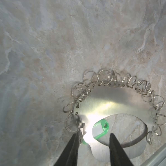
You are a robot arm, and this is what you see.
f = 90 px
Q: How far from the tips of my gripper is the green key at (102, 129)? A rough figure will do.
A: 58 millimeters
